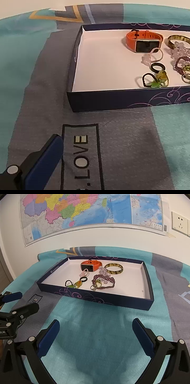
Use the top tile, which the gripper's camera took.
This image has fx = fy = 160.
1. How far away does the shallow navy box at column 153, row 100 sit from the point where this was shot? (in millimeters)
175
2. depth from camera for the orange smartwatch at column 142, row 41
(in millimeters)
245
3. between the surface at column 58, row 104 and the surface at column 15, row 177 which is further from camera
surface at column 58, row 104
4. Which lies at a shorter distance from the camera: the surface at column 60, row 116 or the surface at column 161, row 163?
surface at column 161, row 163
